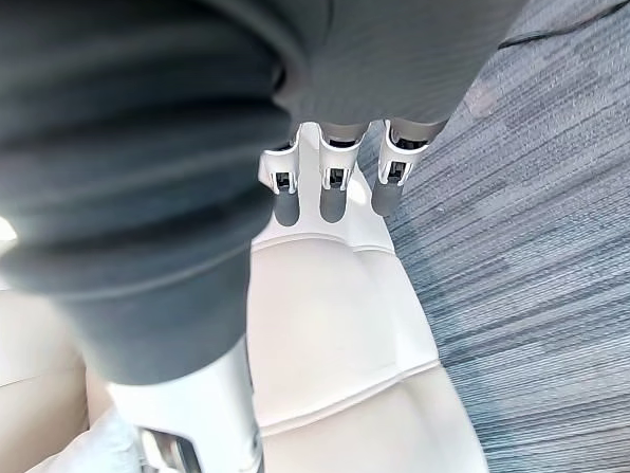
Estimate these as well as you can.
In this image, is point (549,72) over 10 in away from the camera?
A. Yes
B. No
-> A. Yes
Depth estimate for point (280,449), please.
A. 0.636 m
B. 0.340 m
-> B. 0.340 m
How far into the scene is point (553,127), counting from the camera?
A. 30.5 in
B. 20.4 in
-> B. 20.4 in
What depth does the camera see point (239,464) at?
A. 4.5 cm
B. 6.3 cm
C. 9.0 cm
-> C. 9.0 cm
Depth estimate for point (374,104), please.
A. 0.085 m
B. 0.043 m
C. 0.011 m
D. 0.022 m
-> A. 0.085 m
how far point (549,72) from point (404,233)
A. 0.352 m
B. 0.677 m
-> A. 0.352 m
